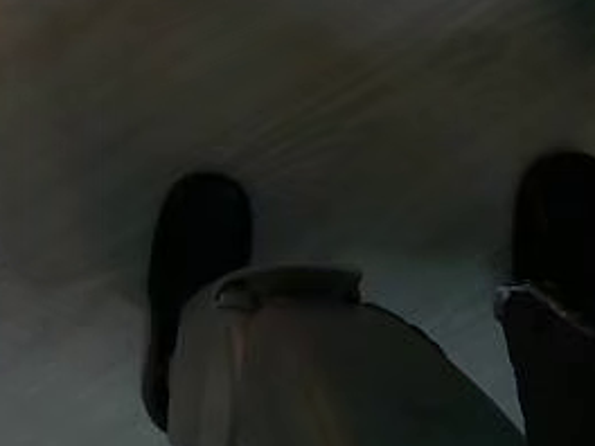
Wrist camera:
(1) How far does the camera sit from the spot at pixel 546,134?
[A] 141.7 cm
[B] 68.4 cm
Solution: B
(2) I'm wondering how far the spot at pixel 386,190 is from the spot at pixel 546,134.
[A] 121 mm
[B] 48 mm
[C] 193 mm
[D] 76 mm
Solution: A
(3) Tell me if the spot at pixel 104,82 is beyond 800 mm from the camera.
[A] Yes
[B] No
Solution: B
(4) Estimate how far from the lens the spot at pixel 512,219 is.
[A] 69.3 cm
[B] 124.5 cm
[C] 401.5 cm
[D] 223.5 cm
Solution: A
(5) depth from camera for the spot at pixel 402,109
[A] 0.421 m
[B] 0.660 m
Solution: B
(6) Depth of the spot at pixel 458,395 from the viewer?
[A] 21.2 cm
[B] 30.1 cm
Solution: A
